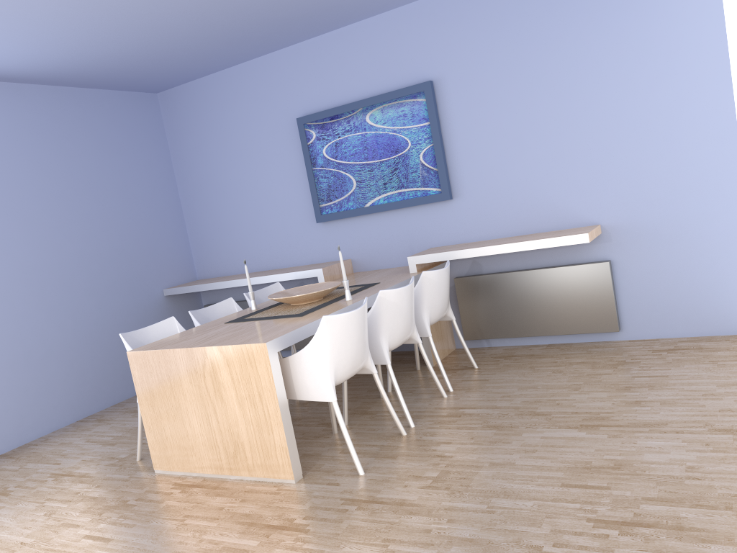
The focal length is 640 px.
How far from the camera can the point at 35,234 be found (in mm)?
4979

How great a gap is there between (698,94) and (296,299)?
284 cm

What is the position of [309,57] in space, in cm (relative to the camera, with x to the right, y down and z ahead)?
(-49, -182, 532)

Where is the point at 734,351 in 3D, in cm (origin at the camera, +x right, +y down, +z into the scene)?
(222, 45, 387)

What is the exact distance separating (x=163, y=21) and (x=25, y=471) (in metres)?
3.05

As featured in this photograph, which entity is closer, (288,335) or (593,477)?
(593,477)

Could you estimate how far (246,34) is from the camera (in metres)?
4.82

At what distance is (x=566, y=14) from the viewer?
4.31 m

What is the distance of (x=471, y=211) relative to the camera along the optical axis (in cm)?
489

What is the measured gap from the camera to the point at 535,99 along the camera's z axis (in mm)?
4506

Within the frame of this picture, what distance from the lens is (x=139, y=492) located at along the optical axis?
3.41 meters

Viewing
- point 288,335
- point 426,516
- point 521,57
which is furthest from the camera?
point 521,57

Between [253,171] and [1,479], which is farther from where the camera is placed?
[253,171]

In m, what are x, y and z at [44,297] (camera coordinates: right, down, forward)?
(-2.53, 0.16, 4.99)

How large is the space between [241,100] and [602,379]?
3.87 metres

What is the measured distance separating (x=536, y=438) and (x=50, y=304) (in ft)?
12.7

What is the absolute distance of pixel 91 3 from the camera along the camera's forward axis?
145 inches

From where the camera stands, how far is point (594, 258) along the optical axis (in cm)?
452

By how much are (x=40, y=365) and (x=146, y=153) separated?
219cm

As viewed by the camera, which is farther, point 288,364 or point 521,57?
point 521,57

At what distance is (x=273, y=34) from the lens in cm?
497

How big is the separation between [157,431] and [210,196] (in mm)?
3058

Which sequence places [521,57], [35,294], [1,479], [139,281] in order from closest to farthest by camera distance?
[1,479] → [521,57] → [35,294] → [139,281]
